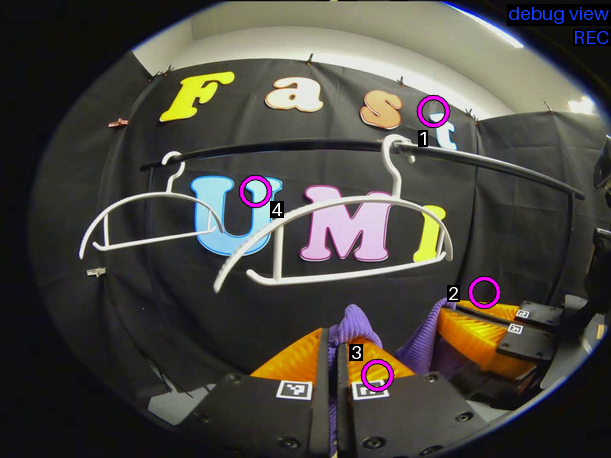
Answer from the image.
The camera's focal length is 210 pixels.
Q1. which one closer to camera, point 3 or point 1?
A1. Point 3 is closest.

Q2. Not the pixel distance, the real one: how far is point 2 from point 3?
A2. ~1125 mm

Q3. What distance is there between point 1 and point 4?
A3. Around 967 mm, point to point.

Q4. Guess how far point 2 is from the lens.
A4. It's about 703 mm away.

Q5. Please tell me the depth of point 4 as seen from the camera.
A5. I'd say 683 mm.

